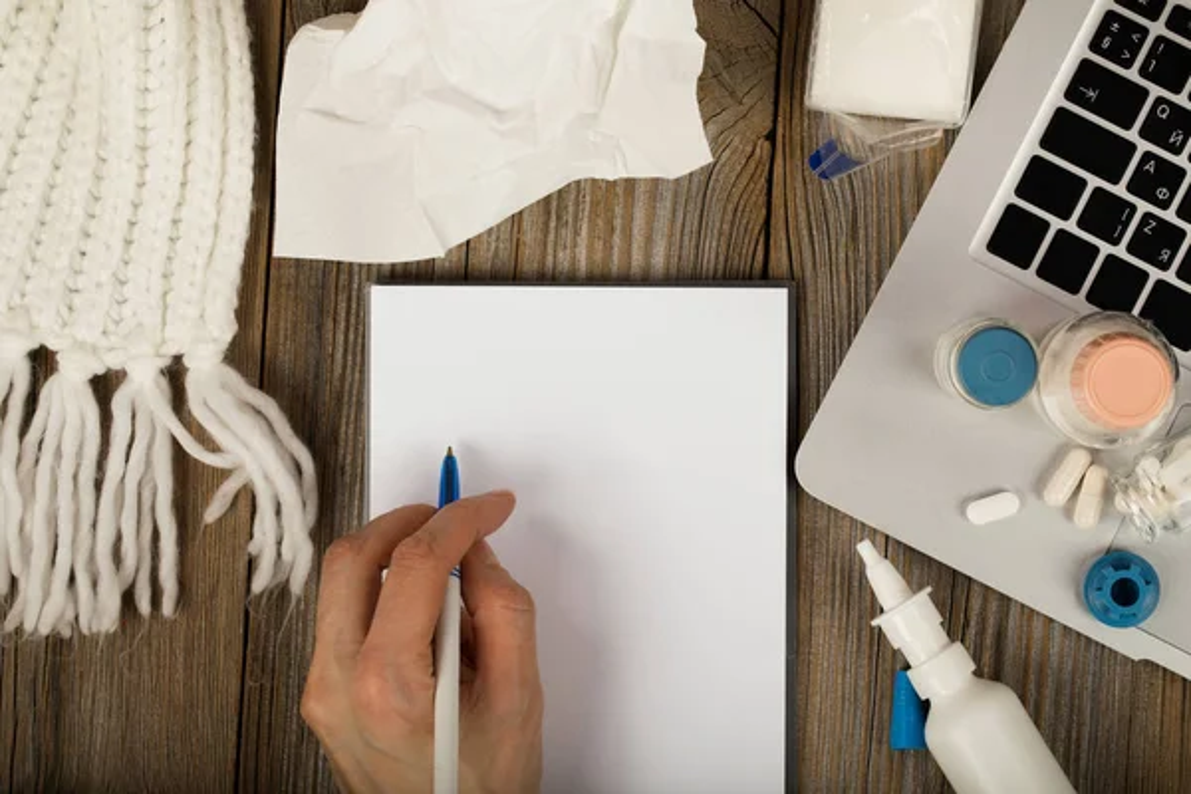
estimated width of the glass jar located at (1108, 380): 4 cm.
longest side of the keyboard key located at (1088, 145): 3 cm.
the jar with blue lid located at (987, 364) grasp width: 3 cm.
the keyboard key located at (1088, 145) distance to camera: 54 cm.
